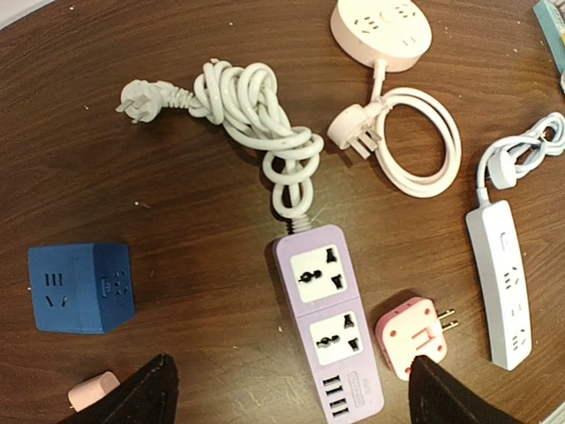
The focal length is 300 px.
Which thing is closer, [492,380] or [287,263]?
[287,263]

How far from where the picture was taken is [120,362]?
0.671ft

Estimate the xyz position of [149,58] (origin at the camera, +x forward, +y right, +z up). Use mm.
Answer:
(229, -132, 152)

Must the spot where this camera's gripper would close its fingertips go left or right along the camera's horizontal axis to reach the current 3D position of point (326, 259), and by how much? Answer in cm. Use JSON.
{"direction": "right", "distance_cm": 2.4}

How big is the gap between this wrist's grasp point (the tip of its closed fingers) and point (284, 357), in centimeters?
14.3

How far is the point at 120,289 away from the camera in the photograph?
0.623ft

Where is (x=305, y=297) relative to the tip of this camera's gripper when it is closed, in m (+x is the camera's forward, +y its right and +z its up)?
(0.105, 0.009, 0.001)

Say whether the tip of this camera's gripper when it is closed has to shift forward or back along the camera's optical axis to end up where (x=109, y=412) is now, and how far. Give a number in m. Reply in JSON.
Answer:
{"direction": "back", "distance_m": 0.039}

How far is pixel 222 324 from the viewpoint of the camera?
0.720 feet

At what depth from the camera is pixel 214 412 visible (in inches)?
8.32

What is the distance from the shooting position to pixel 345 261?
0.671ft

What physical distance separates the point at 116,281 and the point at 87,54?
0.755ft

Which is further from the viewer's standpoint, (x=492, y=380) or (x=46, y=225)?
(x=492, y=380)

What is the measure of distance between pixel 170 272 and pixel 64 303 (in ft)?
0.288

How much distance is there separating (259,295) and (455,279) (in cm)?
18.3

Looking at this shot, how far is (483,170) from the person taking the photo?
0.791 ft

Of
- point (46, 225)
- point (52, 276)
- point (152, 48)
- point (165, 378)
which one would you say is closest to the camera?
point (165, 378)

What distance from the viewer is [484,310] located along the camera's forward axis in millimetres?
251

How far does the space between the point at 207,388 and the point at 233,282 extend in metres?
0.095

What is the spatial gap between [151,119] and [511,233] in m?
0.335

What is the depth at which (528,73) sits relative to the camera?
295mm

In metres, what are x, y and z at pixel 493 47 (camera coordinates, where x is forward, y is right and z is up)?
(0.288, 0.273, 0.233)

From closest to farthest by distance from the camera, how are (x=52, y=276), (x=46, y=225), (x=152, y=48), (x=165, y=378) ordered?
(x=165, y=378), (x=52, y=276), (x=46, y=225), (x=152, y=48)

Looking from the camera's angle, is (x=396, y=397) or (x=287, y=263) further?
(x=396, y=397)

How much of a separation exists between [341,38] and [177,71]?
6.12 inches

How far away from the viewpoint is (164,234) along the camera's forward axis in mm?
220

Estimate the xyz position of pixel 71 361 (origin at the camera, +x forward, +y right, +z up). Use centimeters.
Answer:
(19.7, -19.8, -12.7)
